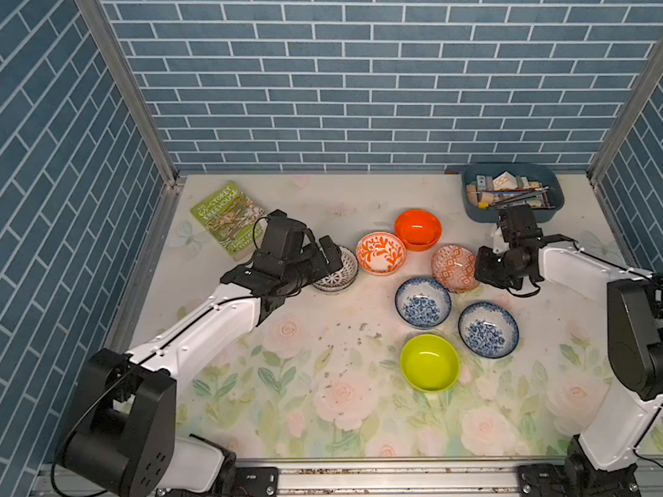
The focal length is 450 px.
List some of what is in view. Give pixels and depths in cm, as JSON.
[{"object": "plain orange bowl", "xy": [417, 229], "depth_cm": 108.6}, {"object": "lime green bowl", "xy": [431, 363], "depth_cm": 89.3}, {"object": "art supplies in bin", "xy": [505, 190], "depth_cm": 116.7}]
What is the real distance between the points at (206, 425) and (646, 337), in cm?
73.3
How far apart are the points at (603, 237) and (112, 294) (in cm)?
116.5
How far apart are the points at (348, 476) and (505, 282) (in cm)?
45.2
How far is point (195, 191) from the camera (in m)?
1.19
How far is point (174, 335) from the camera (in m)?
0.50
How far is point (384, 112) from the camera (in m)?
1.11
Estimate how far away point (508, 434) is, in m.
0.82
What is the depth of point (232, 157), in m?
1.23
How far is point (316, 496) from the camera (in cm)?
75.4
